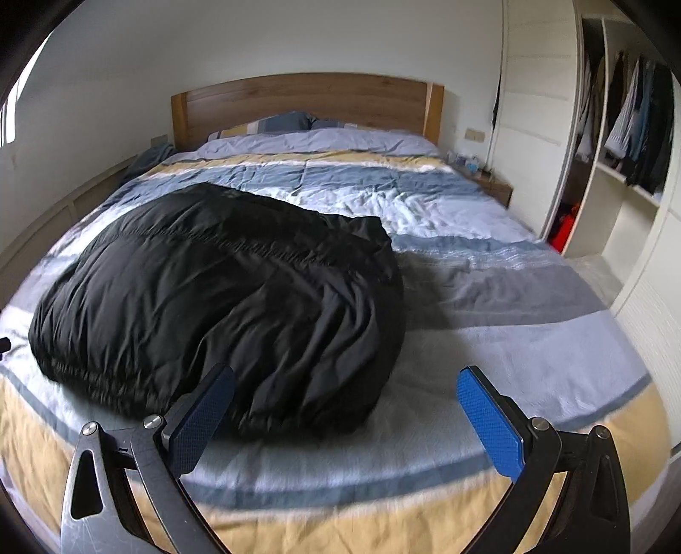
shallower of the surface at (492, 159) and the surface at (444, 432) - The surface at (444, 432).
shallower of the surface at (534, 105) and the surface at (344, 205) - The surface at (344, 205).
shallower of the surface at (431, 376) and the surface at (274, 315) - The surface at (274, 315).
